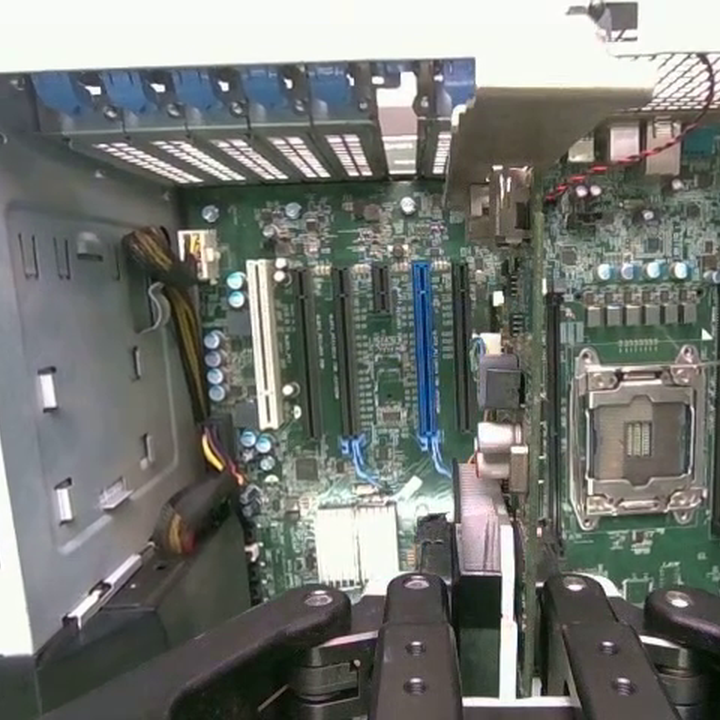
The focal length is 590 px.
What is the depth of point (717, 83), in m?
0.231
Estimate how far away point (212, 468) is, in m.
0.287
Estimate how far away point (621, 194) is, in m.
0.308
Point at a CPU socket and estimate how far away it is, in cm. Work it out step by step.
Location: (635, 438)
Edges: (634, 366), (637, 513)
Span in the image = sqrt((637 - 634)**2 + (513 - 366)**2) = 147 px
Real span ~ 8.3 cm
Depth = focal length * real span / span in the image = 590 * 8.3 / 147 = 33.3 cm
